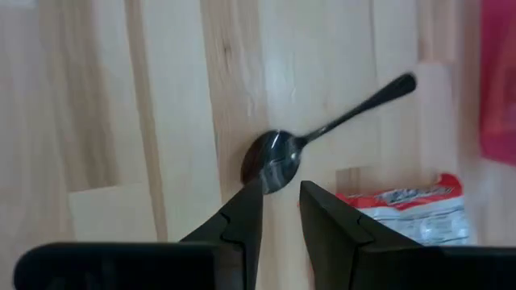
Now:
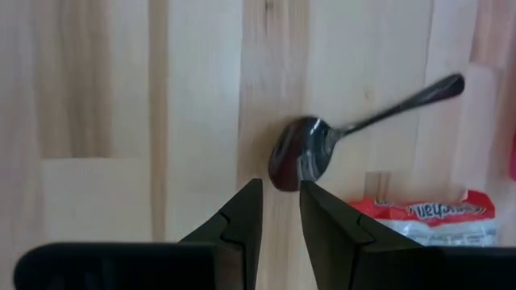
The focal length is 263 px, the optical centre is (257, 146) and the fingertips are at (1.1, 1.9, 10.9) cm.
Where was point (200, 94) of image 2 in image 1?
[181, 127]
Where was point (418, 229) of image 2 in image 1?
[387, 213]
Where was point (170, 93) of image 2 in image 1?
[158, 129]
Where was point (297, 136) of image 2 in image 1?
[265, 149]
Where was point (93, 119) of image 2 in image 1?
[102, 157]
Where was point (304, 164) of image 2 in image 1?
[268, 173]
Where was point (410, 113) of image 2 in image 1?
[369, 113]
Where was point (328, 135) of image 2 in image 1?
[292, 144]
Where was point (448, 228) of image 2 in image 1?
[416, 209]
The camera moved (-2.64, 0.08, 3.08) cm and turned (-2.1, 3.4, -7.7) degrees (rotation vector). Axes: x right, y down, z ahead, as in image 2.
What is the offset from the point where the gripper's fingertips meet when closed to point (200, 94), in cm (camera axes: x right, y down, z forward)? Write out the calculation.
Same point in image 1: (181, 127)
Lens distortion: small
With the camera's turn undone = (181, 127) rotated by (2.1, -3.4, 7.7) degrees = (167, 106)
Disparity in x = 167 − 200 = -33 px
Pixels from centre = 167 − 257 = -90 px
Depth = (focal length × move right − pixels from centre × move ahead) ÷ disparity = (263 × (-2.64) − (-90) × 3.08) ÷ (-33) = (-694.32 − (-277.2)) ÷ (-33) = -417.12 ÷ (-33) = 12.6 cm
Right of the camera = (x − centre x) × depth ÷ focal length = (200 − 257) × 12.6 ÷ 263 = -2.7 cm
Down from the camera = (y − centre y) × depth ÷ focal length = (94 − 146) × 12.6 ÷ 263 = -2.5 cm
Offset = (right, down, depth) − fingertips = (-2.7, -2.5, 12.6) − (1.1, 1.9, 10.9) = (-3.8, -4.4, 1.7) cm
Between the fingers? no
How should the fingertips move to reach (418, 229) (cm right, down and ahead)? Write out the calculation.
Same point in image 1: (387, 213)
Lens distortion: small
With the camera's turn undone = (387, 213) rotated by (2.1, -3.4, 7.7) degrees = (358, 216)
Disparity in x = 358 − 418 = -60 px
Pixels from centre = 358 − 257 = 101 px
Depth = (focal length × move right − pixels from centre × move ahead) ÷ disparity = (263 × (-2.64) − 101 × 3.08) ÷ (-60) = (-694.32 − 311.08) ÷ (-60) = -1005.4 ÷ (-60) = 16.8 cm
Right of the camera = (x − centre x) × depth ÷ focal length = (418 − 257) × 16.8 ÷ 263 = 10.3 cm
Down from the camera = (y − centre y) × depth ÷ focal length = (229 − 146) × 16.8 ÷ 263 = 5.3 cm
Offset = (right, down, depth) − fingertips = (10.3, 5.3, 16.8) − (1.1, 1.9, 10.9) = (9.2, 3.4, 5.9) cm
Between the fingers? no
